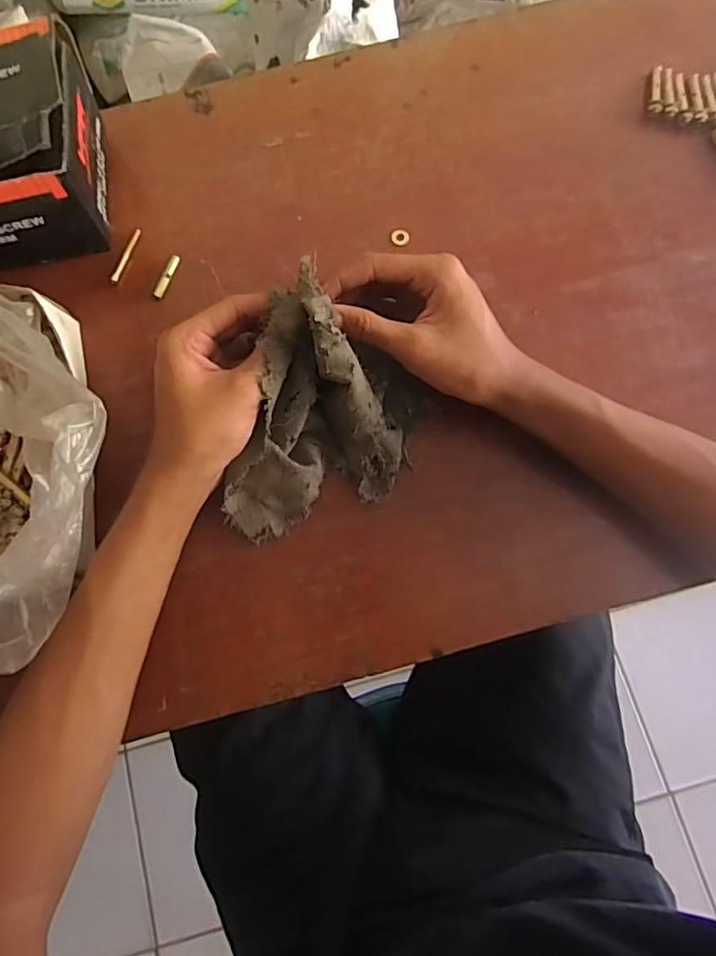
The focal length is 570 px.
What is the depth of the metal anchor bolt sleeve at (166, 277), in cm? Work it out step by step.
Edges: (176, 255), (155, 299)
Real span ≈ 3.8 cm
Span in the image = √((176 − 155)² + (299 − 255)²) = 49 px
Depth = focal length × real span / span in the image = 570 × 3.8 / 49 = 44.2 cm
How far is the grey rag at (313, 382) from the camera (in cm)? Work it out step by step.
Edges: (315, 263), (249, 541)
Real span ≈ 18.1 cm
Span in the image = √((315 − 249)² + (541 − 263)²) = 286 px
Depth = focal length × real span / span in the image = 570 × 18.1 / 286 = 36.1 cm
